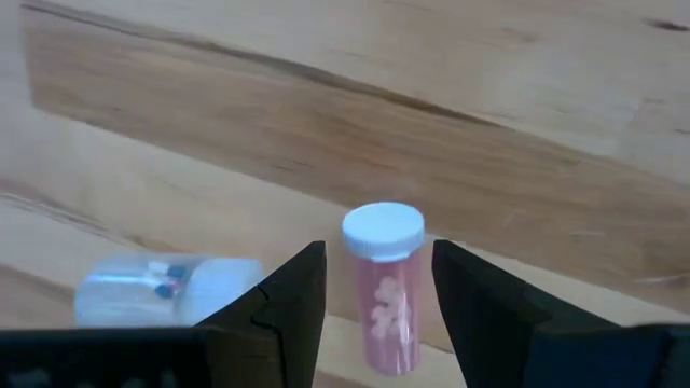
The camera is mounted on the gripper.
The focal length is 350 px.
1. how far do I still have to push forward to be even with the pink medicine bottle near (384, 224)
1.7 centimeters.
